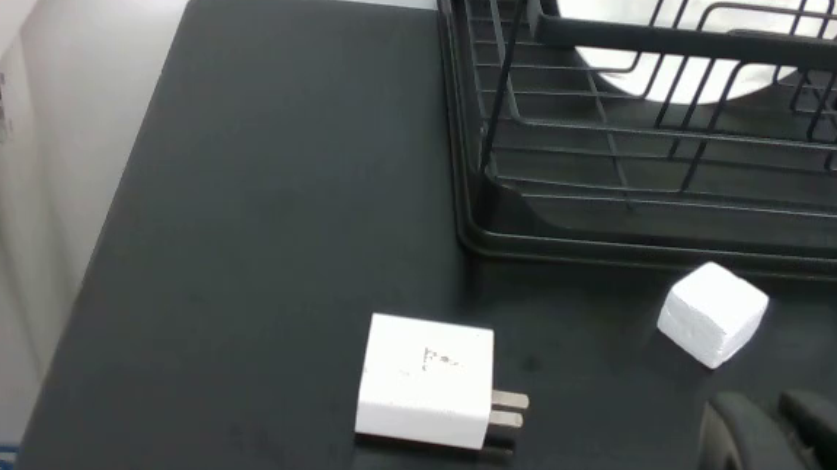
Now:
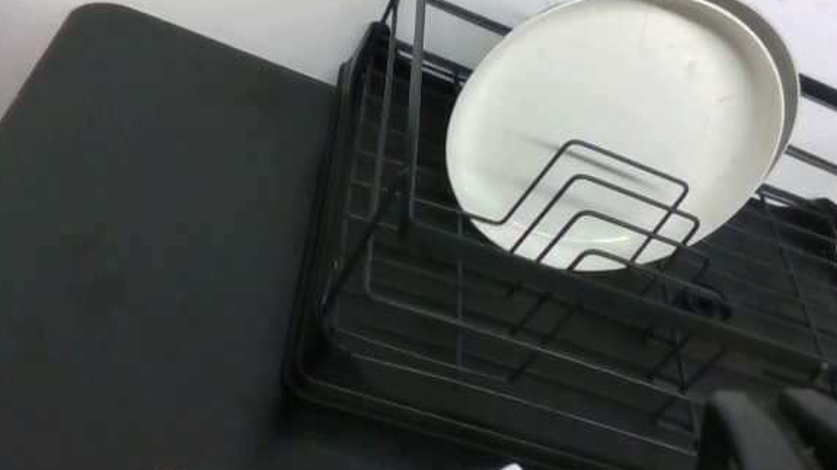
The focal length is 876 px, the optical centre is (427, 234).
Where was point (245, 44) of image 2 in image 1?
[344, 0]
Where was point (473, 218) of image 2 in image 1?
[602, 72]
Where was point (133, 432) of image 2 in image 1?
[339, 305]
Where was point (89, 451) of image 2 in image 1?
[306, 325]
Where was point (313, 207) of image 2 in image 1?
[446, 106]
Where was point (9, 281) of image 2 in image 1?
[197, 211]
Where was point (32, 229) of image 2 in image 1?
[204, 170]
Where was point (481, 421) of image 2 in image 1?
[664, 237]
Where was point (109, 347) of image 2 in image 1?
[298, 244]
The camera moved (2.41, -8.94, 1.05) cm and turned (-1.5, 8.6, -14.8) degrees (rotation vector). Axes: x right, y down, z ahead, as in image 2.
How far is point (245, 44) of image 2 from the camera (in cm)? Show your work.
In image 1: (344, 0)
Lens distortion: small
With the camera's turn undone = (344, 0) rotated by (1.5, -8.6, 14.8) degrees = (277, -61)
Parallax in y = -61 − 44 = -105 px
Pixels from centre = -61 − 234 = -295 px
Depth = (focal length × move down − pixels from centre × move ahead) ÷ parallax = (876 × (-8.94) − (-295) × 1.05) ÷ (-105) = (-7831.44 − (-309.75)) ÷ (-105) = -7521.69 ÷ (-105) = 71.6 cm
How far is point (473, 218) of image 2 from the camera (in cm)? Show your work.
In image 1: (602, 72)
Lens distortion: small
With the camera's turn undone = (602, 72) rotated by (1.5, -8.6, 14.8) degrees = (508, 85)
Parallax in y = 85 − 218 = -133 px
Pixels from centre = 85 − 234 = -149 px
Depth = (focal length × move down − pixels from centre × move ahead) ÷ parallax = (876 × (-8.94) − (-149) × 1.05) ÷ (-133) = (-7831.44 − (-156.45)) ÷ (-133) = -7674.99 ÷ (-133) = 57.7 cm
